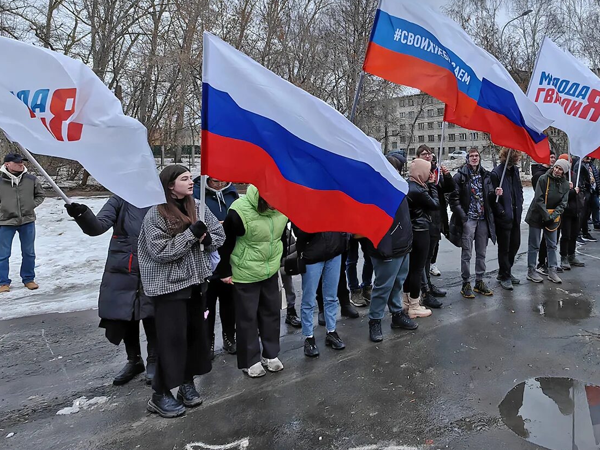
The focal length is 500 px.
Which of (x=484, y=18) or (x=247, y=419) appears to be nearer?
(x=247, y=419)

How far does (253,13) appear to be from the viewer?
1075 inches

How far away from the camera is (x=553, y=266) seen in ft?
23.9

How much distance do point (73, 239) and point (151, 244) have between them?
26.5 ft

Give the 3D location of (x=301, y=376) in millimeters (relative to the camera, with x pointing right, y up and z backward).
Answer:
(22, -1312, -4251)

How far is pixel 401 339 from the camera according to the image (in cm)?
500

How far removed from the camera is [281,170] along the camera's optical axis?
361 cm

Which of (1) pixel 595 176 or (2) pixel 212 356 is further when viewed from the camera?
(1) pixel 595 176

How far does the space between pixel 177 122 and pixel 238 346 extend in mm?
22089

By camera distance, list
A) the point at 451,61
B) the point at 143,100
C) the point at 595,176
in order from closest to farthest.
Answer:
the point at 451,61, the point at 595,176, the point at 143,100

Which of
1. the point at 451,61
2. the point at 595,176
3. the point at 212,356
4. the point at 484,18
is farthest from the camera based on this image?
the point at 484,18

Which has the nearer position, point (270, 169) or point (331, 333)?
point (270, 169)

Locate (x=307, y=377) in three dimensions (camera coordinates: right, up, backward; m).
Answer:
(0.07, -1.31, -4.22)

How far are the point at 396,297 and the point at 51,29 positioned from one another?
2249 centimetres

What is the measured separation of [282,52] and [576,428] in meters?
26.0

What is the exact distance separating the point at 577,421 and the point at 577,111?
4703 mm

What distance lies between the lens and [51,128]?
10.9 feet

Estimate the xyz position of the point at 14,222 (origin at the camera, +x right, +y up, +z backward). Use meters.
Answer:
(-4.04, 0.01, -7.72)

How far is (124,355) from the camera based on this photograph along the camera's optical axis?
4.96 m

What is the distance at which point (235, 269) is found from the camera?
4.19 meters

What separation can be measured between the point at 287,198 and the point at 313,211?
23cm

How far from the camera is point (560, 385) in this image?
3.76 m

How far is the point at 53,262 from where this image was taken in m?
9.17
